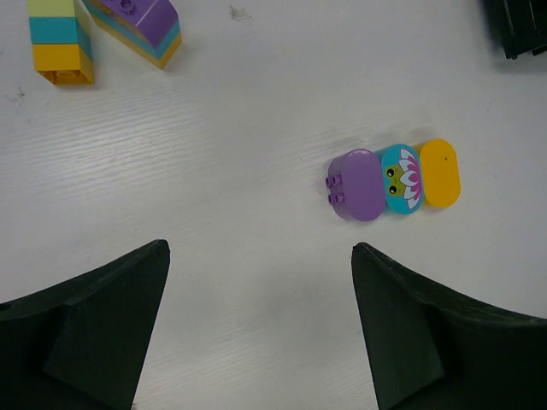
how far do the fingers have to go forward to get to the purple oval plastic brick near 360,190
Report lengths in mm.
114 mm

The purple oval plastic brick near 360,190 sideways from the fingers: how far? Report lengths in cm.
right 8.2 cm

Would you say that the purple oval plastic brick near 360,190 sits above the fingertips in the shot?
yes

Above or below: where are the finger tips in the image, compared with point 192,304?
above

